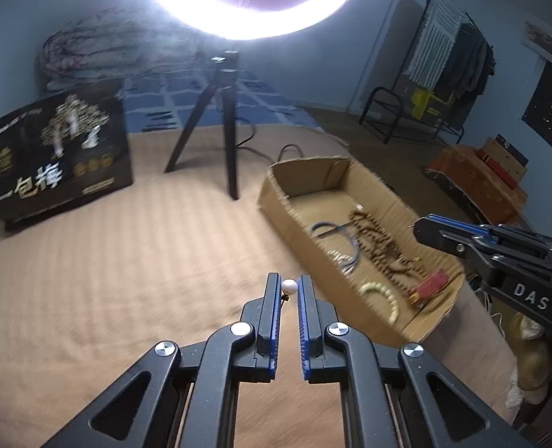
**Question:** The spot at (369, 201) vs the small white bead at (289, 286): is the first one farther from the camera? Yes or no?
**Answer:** yes

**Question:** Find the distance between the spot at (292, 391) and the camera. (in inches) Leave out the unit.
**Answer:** 7.1

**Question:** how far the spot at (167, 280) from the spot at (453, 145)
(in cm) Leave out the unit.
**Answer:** 176.6

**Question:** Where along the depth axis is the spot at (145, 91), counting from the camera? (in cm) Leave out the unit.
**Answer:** 61.9

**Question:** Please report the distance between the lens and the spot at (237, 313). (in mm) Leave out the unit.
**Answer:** 226

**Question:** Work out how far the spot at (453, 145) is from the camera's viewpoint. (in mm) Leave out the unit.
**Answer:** 1269

